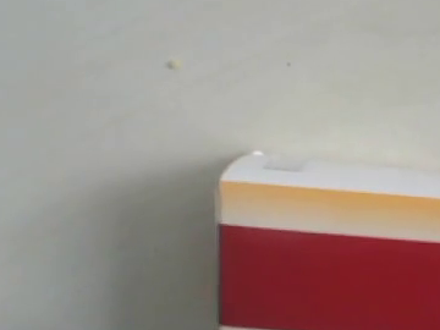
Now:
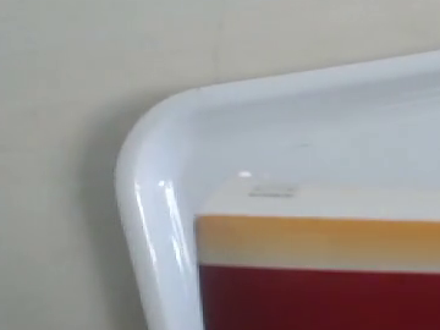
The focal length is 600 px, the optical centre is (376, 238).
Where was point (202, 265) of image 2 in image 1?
moved
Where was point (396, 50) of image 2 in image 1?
out of view
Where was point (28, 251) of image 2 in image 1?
out of view
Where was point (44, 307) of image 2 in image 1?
out of view
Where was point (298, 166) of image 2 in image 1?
out of view
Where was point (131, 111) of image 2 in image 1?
out of view
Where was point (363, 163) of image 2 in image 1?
out of view
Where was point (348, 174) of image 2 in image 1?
out of view
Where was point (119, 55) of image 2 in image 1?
out of view
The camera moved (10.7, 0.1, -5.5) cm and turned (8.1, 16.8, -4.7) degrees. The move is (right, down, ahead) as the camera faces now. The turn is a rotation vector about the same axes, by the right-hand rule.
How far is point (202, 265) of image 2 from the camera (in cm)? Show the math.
Same point in image 1: it moved, so can't triangulate
Depth by eye ≈ 9.4 cm
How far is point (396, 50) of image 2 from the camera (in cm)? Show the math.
Same point in image 1: out of view, so can't triangulate
Depth by eye ≈ 21.8 cm
